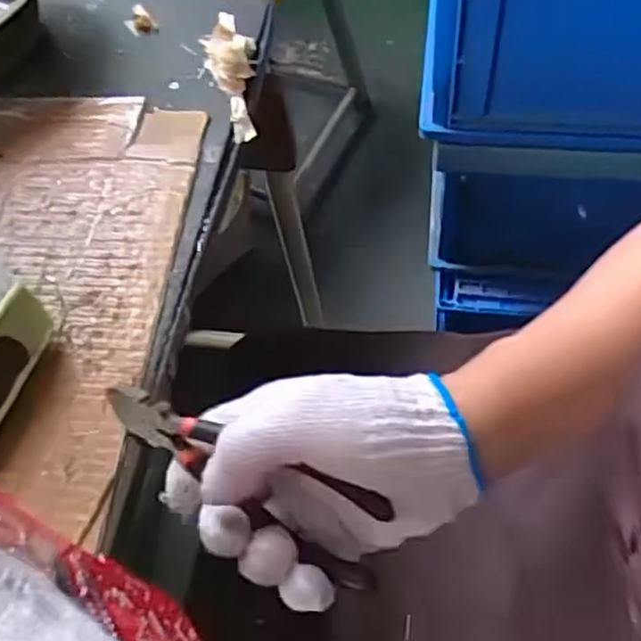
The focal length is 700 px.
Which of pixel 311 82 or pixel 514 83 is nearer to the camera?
pixel 514 83

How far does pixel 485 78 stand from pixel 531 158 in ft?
0.372

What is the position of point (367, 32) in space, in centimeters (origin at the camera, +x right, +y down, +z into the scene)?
(10.9, -66.0, 151.7)

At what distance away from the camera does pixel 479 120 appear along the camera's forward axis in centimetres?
64.5

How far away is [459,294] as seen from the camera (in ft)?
2.939

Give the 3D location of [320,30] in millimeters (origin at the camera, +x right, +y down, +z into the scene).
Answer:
(1, -652, 1487)

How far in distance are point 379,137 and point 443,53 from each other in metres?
1.243

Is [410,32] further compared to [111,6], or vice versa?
[410,32]

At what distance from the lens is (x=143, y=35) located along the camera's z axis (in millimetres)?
503

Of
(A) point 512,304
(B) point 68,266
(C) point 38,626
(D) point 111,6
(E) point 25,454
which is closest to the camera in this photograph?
(C) point 38,626

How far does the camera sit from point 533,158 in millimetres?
679

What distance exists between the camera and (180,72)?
0.478m

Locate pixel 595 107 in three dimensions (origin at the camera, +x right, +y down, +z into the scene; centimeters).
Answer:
(25.0, -19.5, 61.9)

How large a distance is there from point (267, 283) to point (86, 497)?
795 mm

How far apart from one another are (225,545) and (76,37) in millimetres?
392

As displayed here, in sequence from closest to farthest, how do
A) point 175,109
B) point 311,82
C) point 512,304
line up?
point 175,109 < point 512,304 < point 311,82

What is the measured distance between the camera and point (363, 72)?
64.81 inches

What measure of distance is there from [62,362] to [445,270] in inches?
23.78

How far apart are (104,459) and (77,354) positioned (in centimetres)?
6.2

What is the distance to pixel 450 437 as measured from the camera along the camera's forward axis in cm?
29.3

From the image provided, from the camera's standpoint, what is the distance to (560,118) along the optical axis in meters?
0.633

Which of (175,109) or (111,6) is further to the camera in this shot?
(111,6)

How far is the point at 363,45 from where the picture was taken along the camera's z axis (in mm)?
1561
